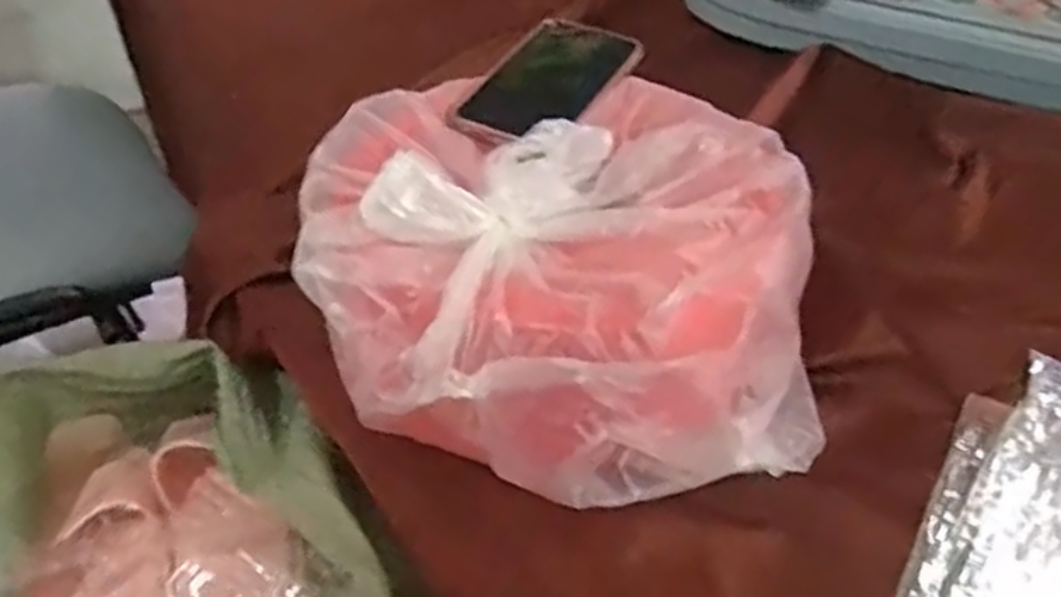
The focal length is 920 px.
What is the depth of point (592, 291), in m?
0.481
